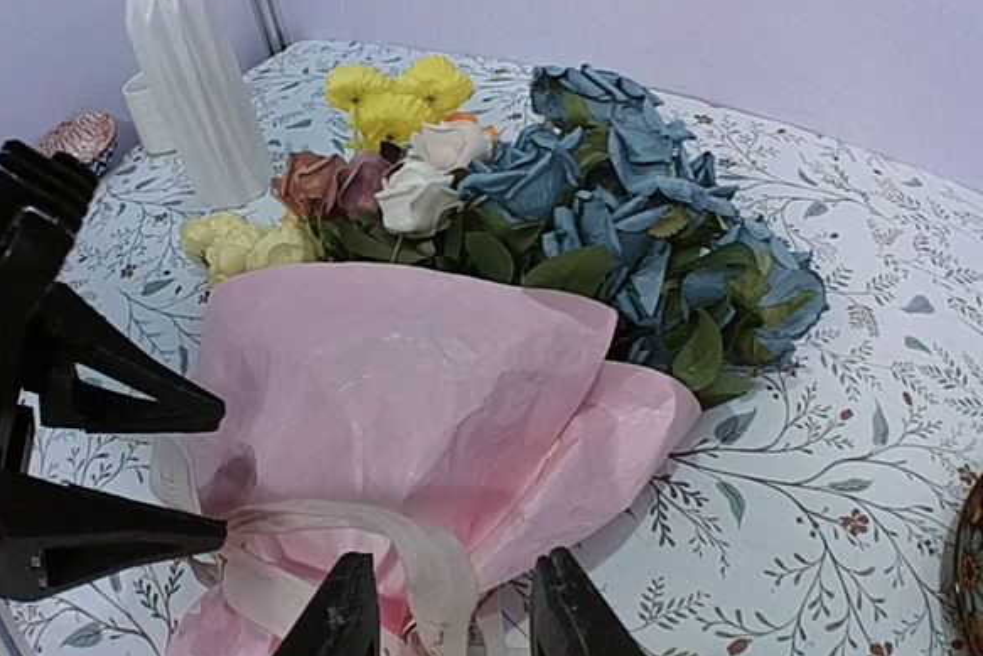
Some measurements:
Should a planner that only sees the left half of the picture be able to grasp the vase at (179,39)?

Yes.

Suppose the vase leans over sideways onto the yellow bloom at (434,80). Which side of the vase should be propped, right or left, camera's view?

Right.

